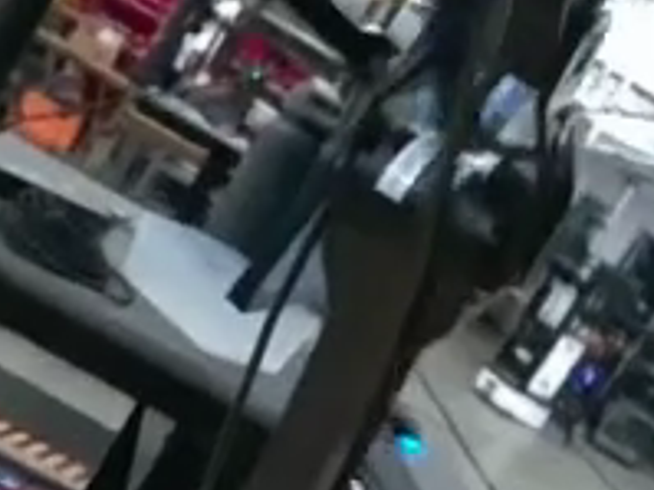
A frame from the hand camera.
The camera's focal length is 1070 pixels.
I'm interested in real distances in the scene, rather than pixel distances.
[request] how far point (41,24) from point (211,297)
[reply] 313 mm.
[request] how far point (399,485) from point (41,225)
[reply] 464 mm.
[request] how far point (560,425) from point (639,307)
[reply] 715 mm.
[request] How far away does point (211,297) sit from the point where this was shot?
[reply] 1086 mm.
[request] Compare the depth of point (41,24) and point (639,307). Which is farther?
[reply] Point (639,307).
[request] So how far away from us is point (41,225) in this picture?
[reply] 980 mm.
